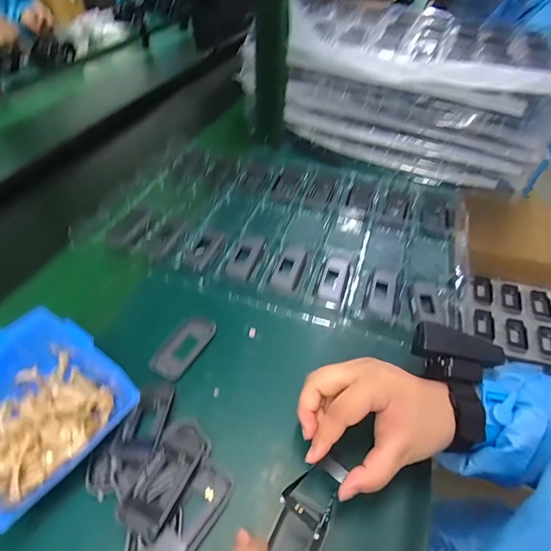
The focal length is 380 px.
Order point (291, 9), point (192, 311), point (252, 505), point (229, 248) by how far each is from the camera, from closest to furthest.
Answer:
1. point (252, 505)
2. point (192, 311)
3. point (229, 248)
4. point (291, 9)

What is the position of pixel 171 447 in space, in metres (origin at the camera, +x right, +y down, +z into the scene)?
(-0.087, 0.143, 0.319)

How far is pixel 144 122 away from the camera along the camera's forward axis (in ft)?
3.508

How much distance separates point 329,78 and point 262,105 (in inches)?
4.78

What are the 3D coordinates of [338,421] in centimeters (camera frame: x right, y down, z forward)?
(4.9, 11.4, 29.8)

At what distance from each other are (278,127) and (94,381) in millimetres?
533

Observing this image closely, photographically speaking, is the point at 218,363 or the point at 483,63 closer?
the point at 218,363

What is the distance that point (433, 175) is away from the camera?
64.3 cm

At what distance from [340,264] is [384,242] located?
0.098m

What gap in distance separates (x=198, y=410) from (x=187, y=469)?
58mm

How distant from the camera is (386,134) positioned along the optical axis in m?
0.643

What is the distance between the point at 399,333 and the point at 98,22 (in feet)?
4.413

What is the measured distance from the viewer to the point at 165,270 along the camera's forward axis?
1.596 feet

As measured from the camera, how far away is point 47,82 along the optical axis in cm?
106.3

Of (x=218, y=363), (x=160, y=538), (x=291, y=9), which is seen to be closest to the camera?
(x=160, y=538)

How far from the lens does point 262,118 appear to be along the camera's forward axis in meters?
0.689

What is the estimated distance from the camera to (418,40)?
61.0cm

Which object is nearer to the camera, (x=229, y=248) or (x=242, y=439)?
(x=242, y=439)

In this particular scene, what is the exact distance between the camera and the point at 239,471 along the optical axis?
0.325m

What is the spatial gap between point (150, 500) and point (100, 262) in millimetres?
301

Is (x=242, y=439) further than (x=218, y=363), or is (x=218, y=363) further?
(x=218, y=363)

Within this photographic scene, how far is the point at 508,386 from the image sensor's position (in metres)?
0.321

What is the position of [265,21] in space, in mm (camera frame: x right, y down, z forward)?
(-15, -379, 572)
